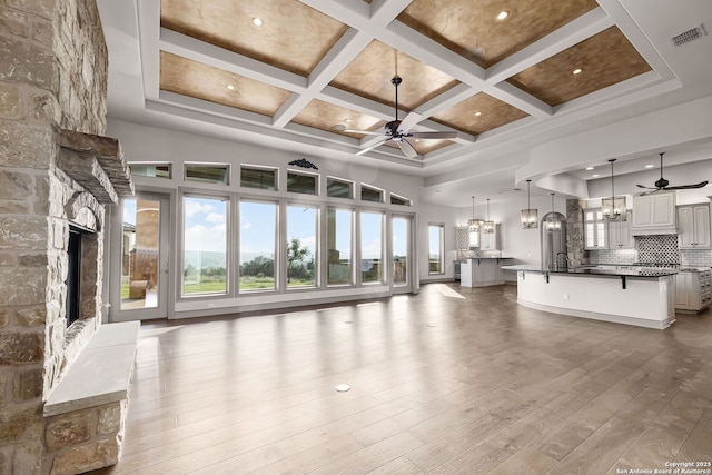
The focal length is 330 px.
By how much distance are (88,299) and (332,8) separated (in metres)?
3.75

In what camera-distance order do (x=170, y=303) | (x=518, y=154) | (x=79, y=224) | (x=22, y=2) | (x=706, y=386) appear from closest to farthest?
(x=22, y=2), (x=79, y=224), (x=706, y=386), (x=170, y=303), (x=518, y=154)

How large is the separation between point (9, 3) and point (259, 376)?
10.5 feet

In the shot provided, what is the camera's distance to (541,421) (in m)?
2.47

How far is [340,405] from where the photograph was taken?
274 cm

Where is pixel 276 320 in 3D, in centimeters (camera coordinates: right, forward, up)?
(-141, 590, -148)

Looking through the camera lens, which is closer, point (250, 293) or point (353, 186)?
point (250, 293)

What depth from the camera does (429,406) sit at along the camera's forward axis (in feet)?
8.86

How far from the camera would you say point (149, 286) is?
19.4 feet

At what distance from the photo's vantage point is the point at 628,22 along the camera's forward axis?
3.34 meters

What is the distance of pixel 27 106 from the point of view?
1807 millimetres

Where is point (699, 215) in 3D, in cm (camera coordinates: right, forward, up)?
(773, 749, 50)

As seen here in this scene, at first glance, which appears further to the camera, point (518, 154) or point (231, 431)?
point (518, 154)

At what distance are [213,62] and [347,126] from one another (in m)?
2.85

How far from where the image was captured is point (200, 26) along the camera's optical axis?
3.66 meters

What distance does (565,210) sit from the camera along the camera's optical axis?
10125mm

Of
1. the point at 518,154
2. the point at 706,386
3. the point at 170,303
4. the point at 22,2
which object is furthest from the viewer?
the point at 518,154

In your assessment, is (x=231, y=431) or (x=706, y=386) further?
(x=706, y=386)

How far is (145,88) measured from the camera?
4703 millimetres

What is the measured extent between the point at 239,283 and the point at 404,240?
4756mm

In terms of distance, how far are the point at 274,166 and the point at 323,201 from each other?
1.39 metres

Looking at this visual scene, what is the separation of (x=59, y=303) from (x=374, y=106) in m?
4.75

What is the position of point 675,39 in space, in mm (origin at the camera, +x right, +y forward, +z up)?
(3384, 3518, 2095)
